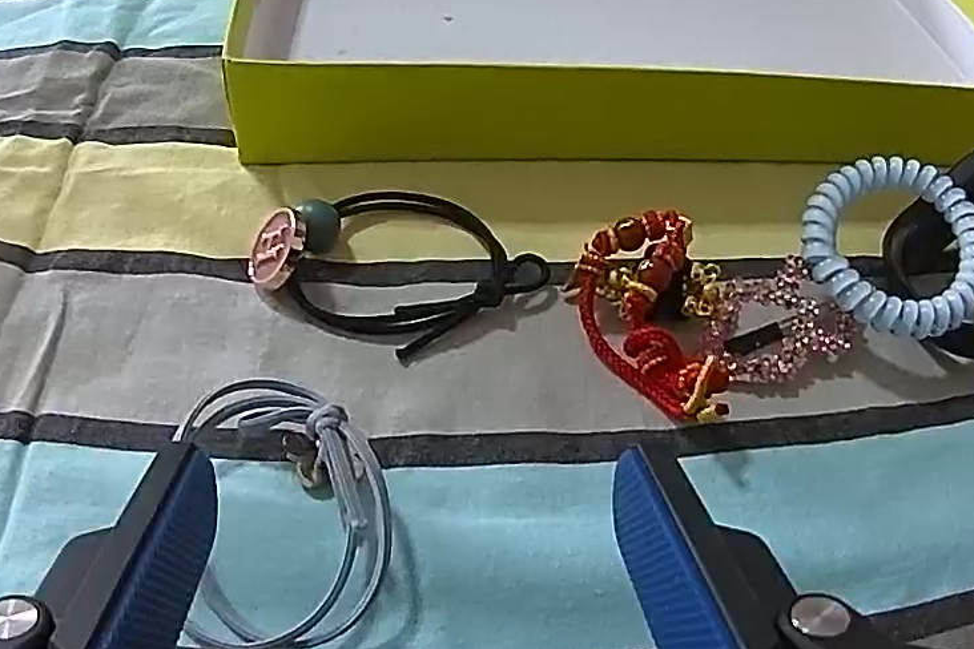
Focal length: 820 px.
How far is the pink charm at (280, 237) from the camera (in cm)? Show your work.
Actual size: about 2.1 cm
Endpoints: (258, 288), (293, 210)
Size in the image = sqrt((293 - 258)^2 + (288 - 210)^2) = 85 px
Distance from the camera = focal length * actual size / size in the image = 820 * 2.1 / 85 = 20.3 cm
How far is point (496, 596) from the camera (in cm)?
14.3
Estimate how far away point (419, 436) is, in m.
0.170
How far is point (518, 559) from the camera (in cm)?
14.8
